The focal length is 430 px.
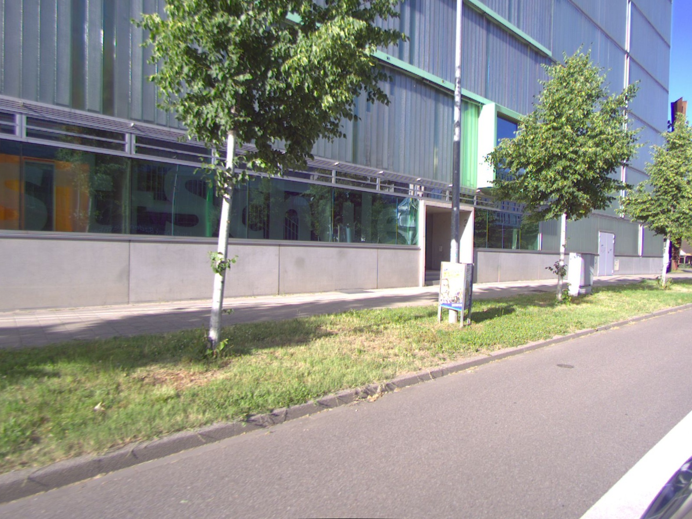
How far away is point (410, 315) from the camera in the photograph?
358 inches

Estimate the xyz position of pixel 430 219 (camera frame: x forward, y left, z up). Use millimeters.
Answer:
(19037, -3783, 1706)

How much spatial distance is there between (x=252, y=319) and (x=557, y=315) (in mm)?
6749

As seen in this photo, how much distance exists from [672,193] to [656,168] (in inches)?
49.1

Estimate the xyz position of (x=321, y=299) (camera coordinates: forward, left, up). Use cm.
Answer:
(1089, 60, -96)

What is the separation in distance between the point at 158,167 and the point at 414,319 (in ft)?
31.6

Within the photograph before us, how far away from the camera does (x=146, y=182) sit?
13222 mm

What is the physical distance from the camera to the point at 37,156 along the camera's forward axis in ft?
27.5

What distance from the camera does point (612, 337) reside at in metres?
7.94

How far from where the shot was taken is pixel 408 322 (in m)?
8.18

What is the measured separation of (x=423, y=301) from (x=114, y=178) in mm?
10193

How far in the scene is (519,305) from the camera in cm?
1121

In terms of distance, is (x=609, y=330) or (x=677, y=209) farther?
(x=677, y=209)

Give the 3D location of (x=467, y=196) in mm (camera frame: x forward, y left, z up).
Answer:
(17270, -4917, 2463)

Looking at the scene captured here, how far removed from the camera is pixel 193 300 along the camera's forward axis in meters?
9.89

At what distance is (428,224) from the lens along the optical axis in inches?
753

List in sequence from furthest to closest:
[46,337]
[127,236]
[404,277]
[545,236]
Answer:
[545,236], [404,277], [127,236], [46,337]

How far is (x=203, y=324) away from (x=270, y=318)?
121 cm

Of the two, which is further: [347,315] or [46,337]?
[347,315]

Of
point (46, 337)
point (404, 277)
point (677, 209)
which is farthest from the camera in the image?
point (677, 209)

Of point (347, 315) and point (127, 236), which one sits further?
point (127, 236)

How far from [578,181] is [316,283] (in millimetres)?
7881

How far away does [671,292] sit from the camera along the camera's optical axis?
619 inches
